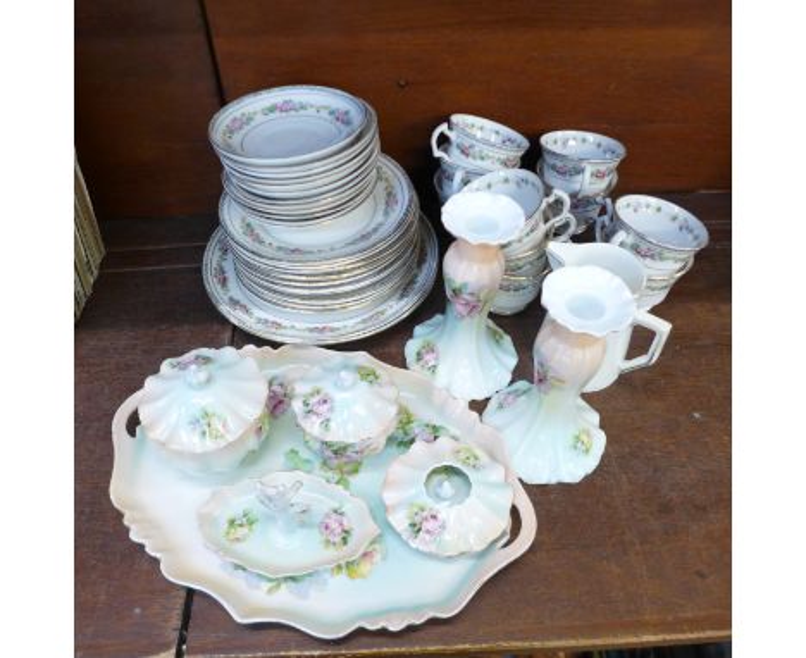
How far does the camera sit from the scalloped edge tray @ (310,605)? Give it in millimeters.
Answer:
Roughly 663 mm
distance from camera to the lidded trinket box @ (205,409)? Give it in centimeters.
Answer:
Roughly 68.5 cm
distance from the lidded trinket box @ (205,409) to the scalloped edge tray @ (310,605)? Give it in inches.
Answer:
Roughly 5.7 in
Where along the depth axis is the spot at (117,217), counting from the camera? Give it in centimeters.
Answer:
Roughly 92.4 cm
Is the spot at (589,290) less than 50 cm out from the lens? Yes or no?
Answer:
No
